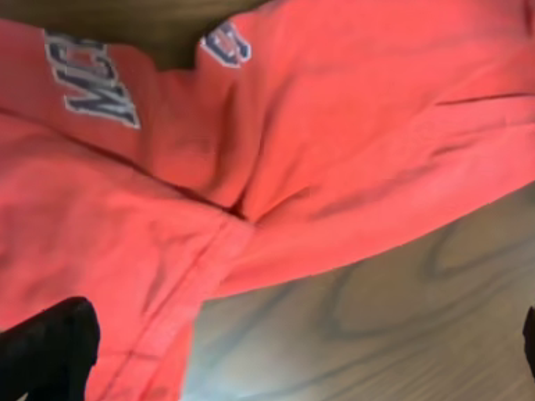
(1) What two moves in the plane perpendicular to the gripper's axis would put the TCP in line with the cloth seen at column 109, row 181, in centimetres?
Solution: 12 centimetres left and 6 centimetres down
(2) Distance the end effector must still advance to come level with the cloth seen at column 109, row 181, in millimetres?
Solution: ~165 millimetres
